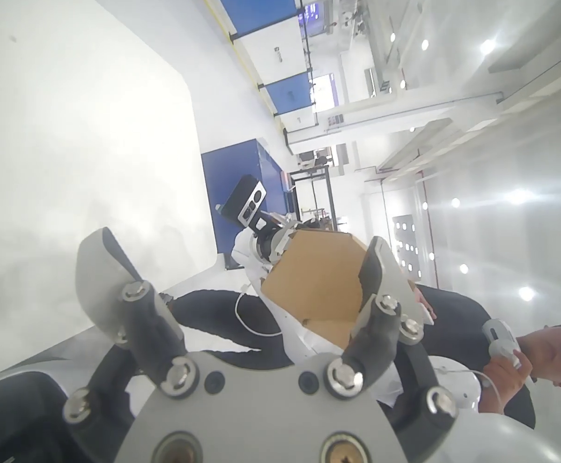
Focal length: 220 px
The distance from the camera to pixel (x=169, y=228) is 50 centimeters.
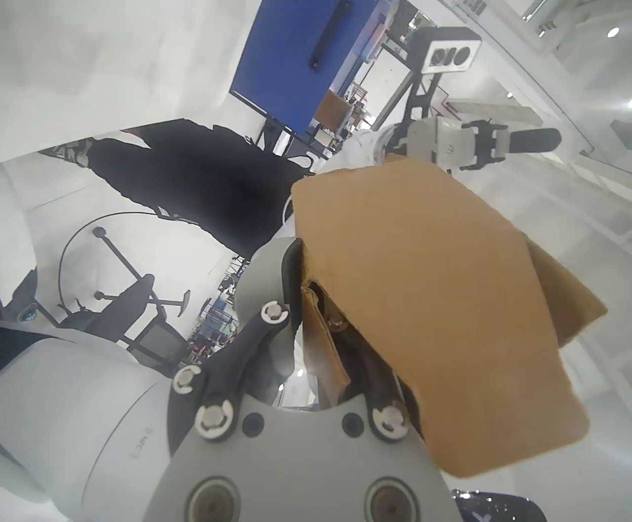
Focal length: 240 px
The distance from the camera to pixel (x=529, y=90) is 401 centimeters.
